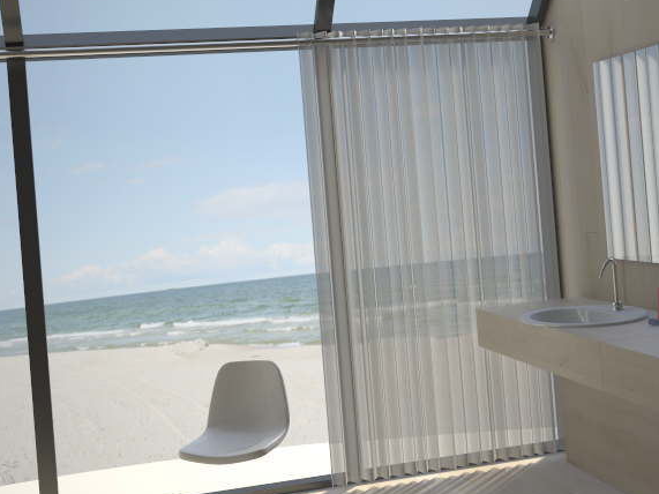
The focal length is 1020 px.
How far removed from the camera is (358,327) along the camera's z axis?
4.71m

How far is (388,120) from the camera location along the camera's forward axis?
470cm

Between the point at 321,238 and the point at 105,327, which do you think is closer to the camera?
the point at 321,238

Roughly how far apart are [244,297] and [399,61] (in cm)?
1045

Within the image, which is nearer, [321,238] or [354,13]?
[321,238]

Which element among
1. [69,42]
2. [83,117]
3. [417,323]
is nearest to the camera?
[69,42]

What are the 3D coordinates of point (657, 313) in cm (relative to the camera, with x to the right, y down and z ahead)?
(133, 27, 413)

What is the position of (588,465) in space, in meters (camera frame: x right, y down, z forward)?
(1.17, 0.99, 4.67)

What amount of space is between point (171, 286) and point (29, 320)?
1036 centimetres

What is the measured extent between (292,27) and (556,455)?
2.43 m

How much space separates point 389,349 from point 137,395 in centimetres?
1062

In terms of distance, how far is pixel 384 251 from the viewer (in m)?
4.72

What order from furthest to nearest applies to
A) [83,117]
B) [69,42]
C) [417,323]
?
[83,117] > [417,323] > [69,42]

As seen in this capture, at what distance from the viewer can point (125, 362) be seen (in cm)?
1476

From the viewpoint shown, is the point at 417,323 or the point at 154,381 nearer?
the point at 417,323

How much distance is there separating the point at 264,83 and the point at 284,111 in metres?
0.49

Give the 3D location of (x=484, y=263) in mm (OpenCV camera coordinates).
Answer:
(741, 79, 4888)

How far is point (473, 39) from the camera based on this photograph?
4.77m

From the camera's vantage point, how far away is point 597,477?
4.59 m

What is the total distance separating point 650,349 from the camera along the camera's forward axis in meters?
3.36

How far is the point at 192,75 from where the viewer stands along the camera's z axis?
580 inches

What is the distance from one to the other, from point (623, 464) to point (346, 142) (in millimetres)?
1845

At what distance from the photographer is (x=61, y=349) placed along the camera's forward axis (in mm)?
14532
